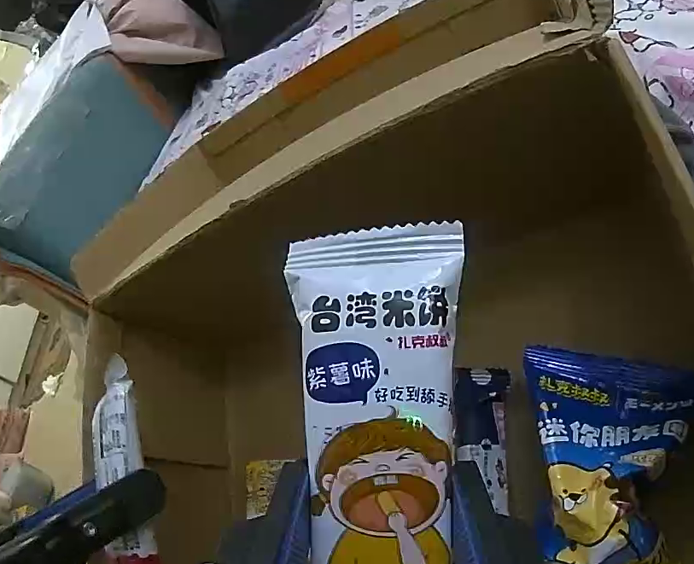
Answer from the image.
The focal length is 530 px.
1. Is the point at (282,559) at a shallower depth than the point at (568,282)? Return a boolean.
true
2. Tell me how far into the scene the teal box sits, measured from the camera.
about 23.9 in
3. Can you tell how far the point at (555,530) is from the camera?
about 6.4 in
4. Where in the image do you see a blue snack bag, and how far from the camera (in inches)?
(610,459), 6.0 in
